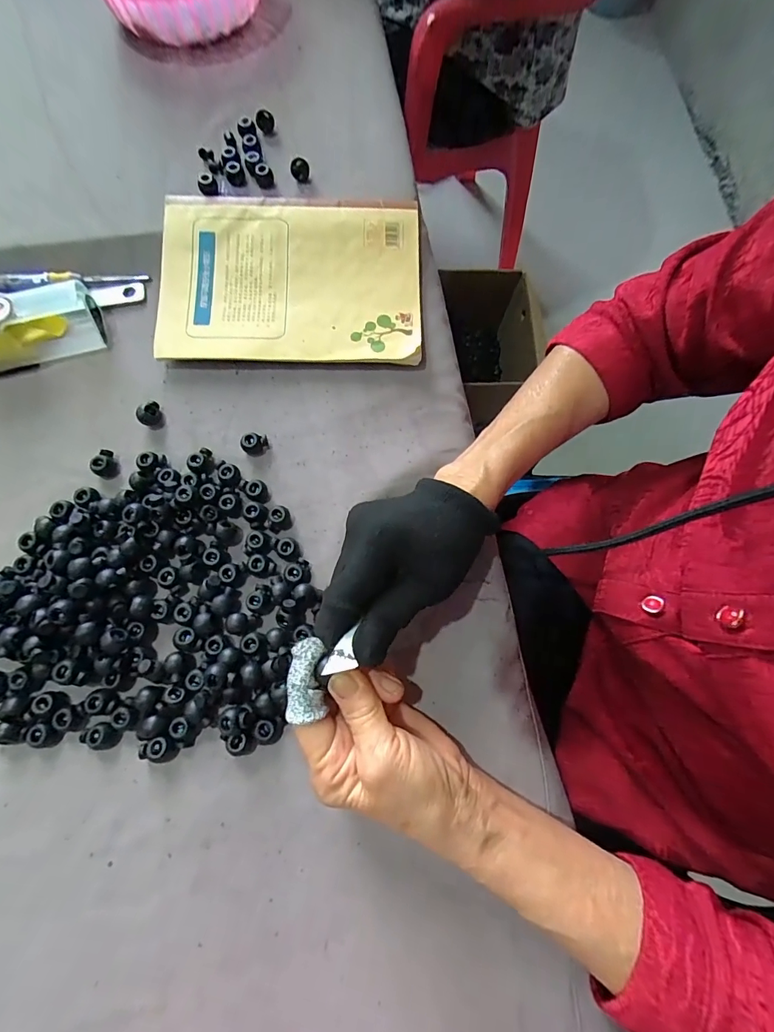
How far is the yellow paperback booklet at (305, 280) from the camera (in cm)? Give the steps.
Opposite edges: (160, 278), (420, 284)
Real size ≈ 20.8 cm
Apparent size = sqrt((420 - 160)^2 + (284 - 278)^2) = 260 px
Focal length ≈ 430 px
Depth = focal length * real size / apparent size = 430 * 20.8 / 260 = 34.4 cm
